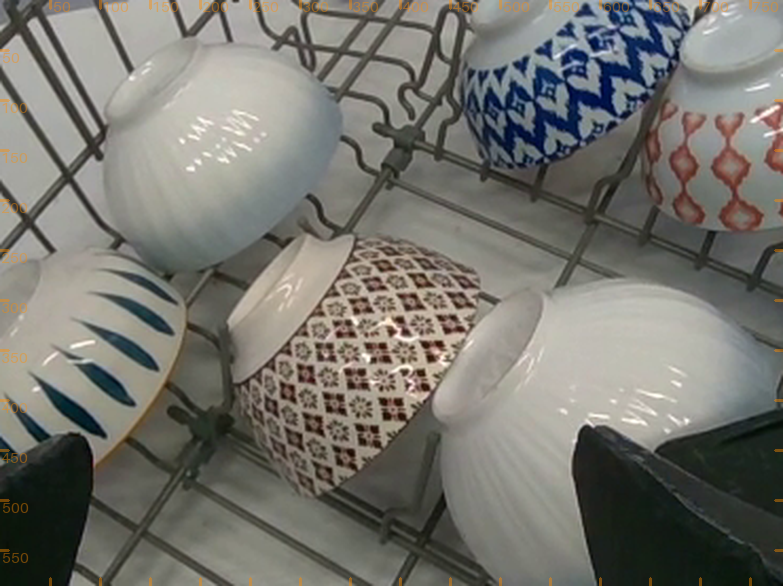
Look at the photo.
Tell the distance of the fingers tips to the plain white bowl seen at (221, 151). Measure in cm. 21.2 centimetres
